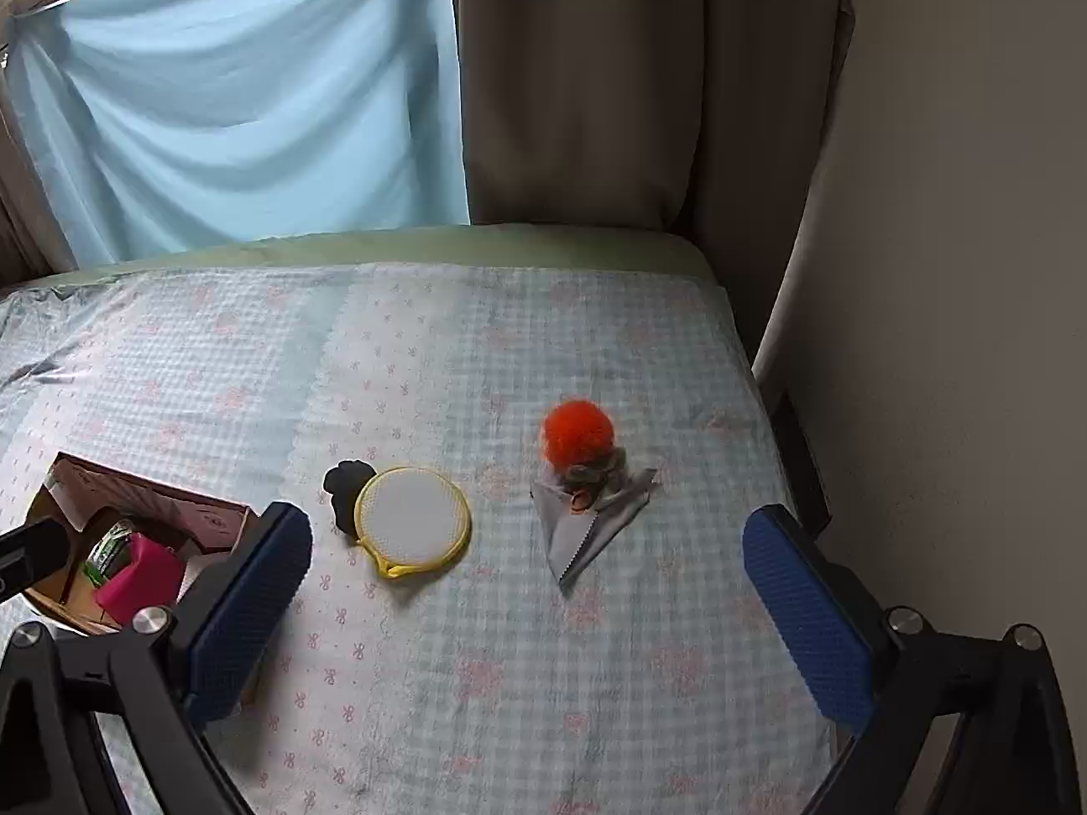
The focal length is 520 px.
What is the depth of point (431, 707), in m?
0.362
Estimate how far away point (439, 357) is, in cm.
64.1
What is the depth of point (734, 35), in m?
0.579
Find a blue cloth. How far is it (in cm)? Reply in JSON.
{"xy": [263, 82], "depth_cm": 85.1}
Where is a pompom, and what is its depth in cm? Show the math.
Pixel: (575, 431)
Endpoints: (543, 446), (610, 419)
Apparent size = sqrt((610 - 543)**2 + (446 - 419)**2) = 72 px
Physical size ~ 7.0 cm
Depth = focal length * physical size / apparent size = 520 * 7.0 / 72 = 50.6 cm
